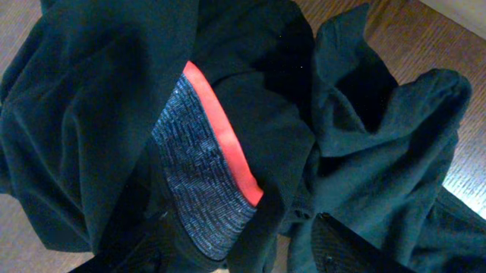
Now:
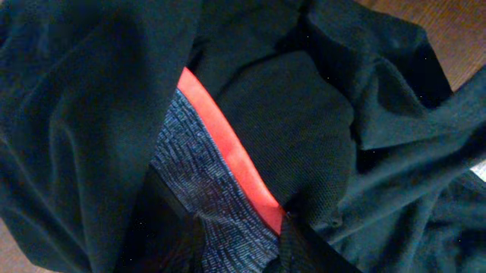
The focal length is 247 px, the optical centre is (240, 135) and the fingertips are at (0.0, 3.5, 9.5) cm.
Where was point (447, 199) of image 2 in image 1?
[434, 226]
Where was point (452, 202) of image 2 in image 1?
[440, 229]
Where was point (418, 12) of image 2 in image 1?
[406, 51]
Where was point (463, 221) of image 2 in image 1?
[450, 248]
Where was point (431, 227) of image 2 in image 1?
[419, 252]
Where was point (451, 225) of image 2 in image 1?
[439, 252]
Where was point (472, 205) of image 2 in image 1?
[458, 233]
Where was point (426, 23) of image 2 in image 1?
[413, 61]
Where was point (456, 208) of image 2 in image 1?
[443, 235]
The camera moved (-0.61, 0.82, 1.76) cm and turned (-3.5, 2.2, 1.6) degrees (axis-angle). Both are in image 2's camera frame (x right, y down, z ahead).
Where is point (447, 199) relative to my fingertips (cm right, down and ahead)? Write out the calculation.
In image 1: (434, 226)
Lens distortion: small
Without the rotation = (434, 226) rotated by (3.5, -2.2, -1.6) degrees = (418, 202)
Shift in x = 418 - 447 = -29 px
Pixels from centre = 418 - 240 = 178 px
Depth = (focal length * move right - pixels from centre * move ahead) / shift = (247 * (-0.61) - 178 * 1.76) / (-29) = (-150.67 - 313.28) / (-29) = -463.95 / (-29) = 16.0 cm
Right of the camera ≈ 13.6 cm
Down from the camera ≈ 4.2 cm
Offset = (right, down, depth) - fingertips = (13.6, 4.2, 16.0) - (0.0, 3.5, 9.5) = (13.6, 0.7, 6.5) cm
Between the fingers? no
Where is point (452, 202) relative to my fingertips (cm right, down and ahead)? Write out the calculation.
In image 1: (440, 229)
Lens distortion: small
Without the rotation = (440, 229) rotated by (3.5, -2.2, -1.6) degrees = (423, 204)
Shift in x = 423 - 452 = -29 px
Pixels from centre = 423 - 240 = 183 px
Depth = (focal length * move right - pixels from centre * move ahead) / shift = (247 * (-0.61) - 183 * 1.76) / (-29) = (-150.67 - 322.08) / (-29) = -472.75 / (-29) = 16.3 cm
Right of the camera ≈ 14.2 cm
Down from the camera ≈ 4.4 cm
Offset = (right, down, depth) - fingertips = (14.2, 4.4, 16.3) - (0.0, 3.5, 9.5) = (14.2, 0.9, 6.8) cm
Between the fingers? no
